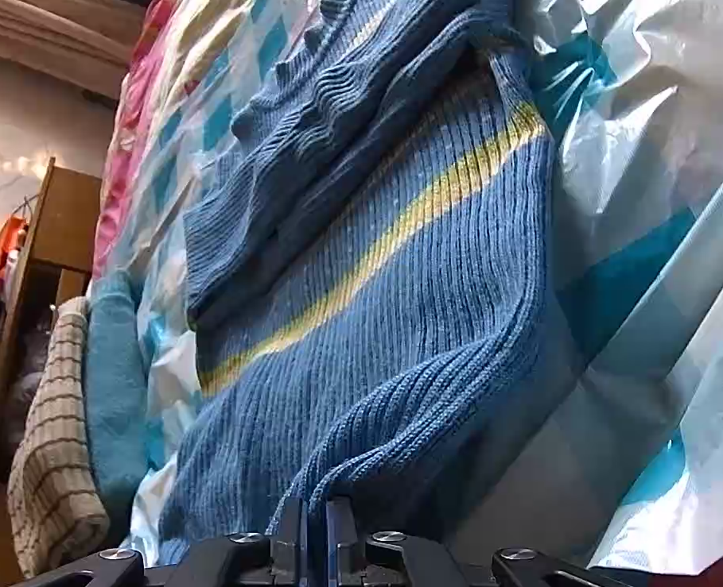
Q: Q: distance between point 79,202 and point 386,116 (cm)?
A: About 160.0 cm
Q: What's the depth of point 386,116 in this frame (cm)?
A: About 27.9 cm
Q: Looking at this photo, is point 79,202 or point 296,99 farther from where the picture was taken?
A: Point 79,202
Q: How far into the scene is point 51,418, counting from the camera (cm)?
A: About 48.6 cm
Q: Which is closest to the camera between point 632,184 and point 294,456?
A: Point 632,184
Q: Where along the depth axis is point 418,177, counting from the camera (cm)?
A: About 26.2 cm
